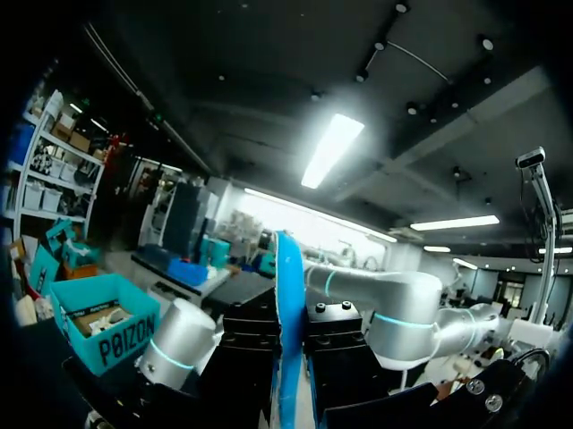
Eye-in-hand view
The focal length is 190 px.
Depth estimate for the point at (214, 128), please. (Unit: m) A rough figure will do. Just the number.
3.5
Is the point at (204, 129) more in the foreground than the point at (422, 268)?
yes
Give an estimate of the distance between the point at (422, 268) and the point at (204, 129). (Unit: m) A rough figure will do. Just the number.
7.3
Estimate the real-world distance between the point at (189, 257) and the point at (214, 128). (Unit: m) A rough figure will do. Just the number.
3.0
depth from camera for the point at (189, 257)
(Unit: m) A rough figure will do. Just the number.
1.7
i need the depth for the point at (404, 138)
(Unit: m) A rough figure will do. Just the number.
2.1
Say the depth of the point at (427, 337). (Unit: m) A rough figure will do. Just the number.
0.2
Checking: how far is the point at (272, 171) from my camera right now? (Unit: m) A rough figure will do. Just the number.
4.7
